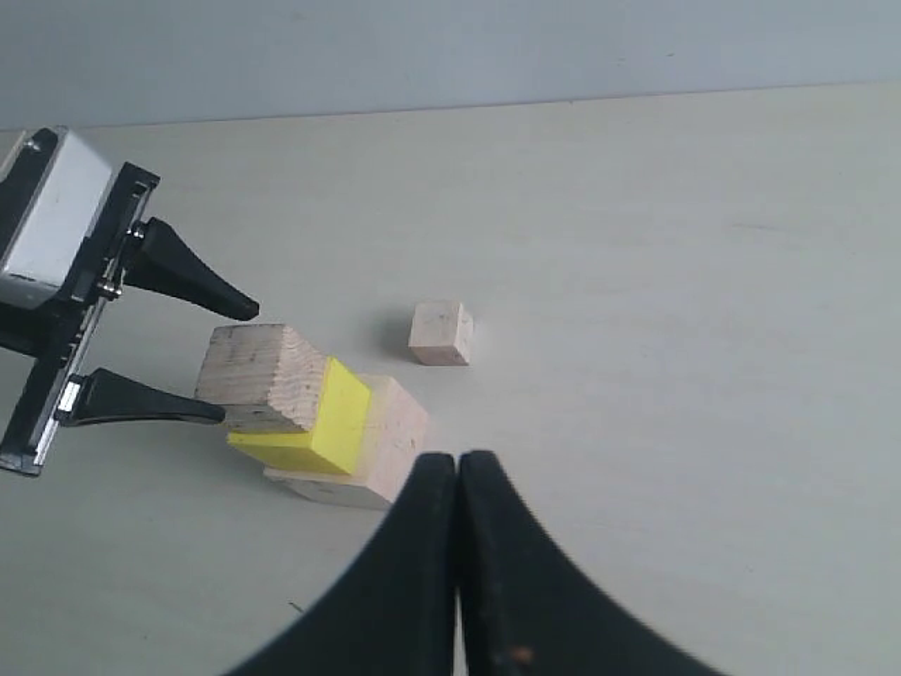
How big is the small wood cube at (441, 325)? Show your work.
Physical span ≈ 5.2 cm
Opposite edges: (441, 302), (441, 365)
Span in the image = 365 - 302 = 63 px
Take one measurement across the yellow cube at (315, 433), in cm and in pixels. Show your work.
Physical span ≈ 7.8 cm
Opposite edges: (272, 466), (369, 393)
Span in the image = √((369 - 272)² + (466 - 393)²) = 121 px
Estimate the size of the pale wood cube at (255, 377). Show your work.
Physical span ≈ 7.1 cm
Opposite edges: (199, 377), (323, 377)
Span in the image = 323 - 199 = 124 px
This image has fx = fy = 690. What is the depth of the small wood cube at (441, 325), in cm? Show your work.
Distance from the camera = focal length × physical span / span in the image = 690 × 5.2 / 63 = 57.0 cm
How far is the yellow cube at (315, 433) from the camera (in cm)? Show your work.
Distance from the camera = focal length × physical span / span in the image = 690 × 7.8 / 121 = 44.5 cm
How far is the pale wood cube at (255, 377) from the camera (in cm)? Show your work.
Distance from the camera = focal length × physical span / span in the image = 690 × 7.1 / 124 = 39.5 cm
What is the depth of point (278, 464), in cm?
45.9
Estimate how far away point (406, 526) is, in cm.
9.0
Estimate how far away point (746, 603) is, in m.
0.421
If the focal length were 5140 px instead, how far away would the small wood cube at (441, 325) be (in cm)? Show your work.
Distance from the camera = focal length × physical span / span in the image = 5140 × 5.2 / 63 = 424.3 cm
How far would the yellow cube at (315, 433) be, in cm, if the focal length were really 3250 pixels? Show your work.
Distance from the camera = focal length × physical span / span in the image = 3250 × 7.8 / 121 = 209.5 cm
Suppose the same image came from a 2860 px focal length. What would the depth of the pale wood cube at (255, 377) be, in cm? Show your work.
Distance from the camera = focal length × physical span / span in the image = 2860 × 7.1 / 124 = 163.8 cm
